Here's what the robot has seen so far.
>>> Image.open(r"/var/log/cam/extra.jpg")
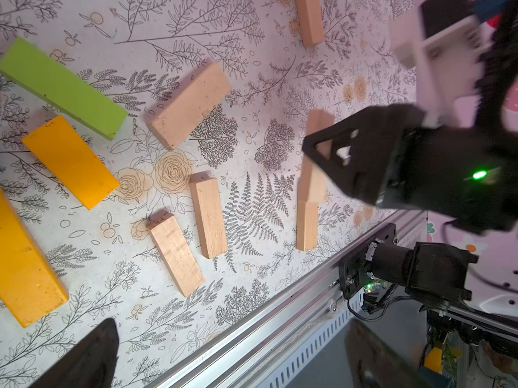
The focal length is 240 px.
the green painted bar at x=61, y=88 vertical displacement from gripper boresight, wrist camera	7.2 cm up.
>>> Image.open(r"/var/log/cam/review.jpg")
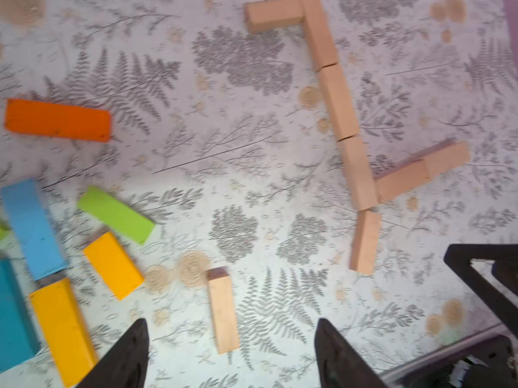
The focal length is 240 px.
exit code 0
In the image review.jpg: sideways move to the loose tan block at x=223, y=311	1.1 cm left.
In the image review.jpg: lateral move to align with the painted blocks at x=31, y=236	18.8 cm left.
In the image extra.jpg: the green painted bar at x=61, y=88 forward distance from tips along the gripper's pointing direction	11.8 cm.
